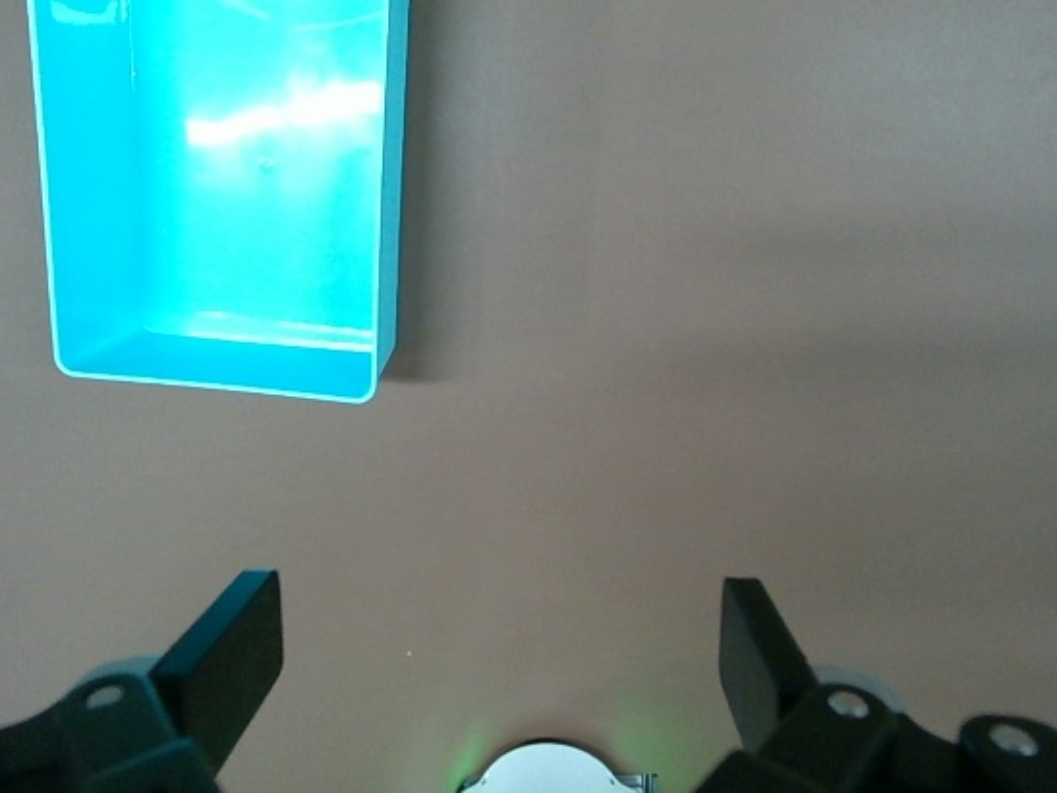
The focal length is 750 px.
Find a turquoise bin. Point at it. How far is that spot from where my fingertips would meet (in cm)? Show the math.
Where the fingertips would meet: pixel (502, 620), depth ≈ 16.4 cm
Turquoise bin: pixel (219, 57), depth ≈ 58.9 cm
Ahead = object depth − fingertip depth = 58.9 − 16.4 = 42.5 cm
Right of the fingertips ≈ -25.1 cm
Down from the fingertips ≈ -28.4 cm
Total distance = √(ahead² + right² + down²) = √(42.5² + (-25.1)² + (-28.4)²) = 56.9 cm
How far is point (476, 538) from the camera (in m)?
0.68
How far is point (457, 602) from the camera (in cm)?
70.0
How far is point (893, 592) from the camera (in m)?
0.68
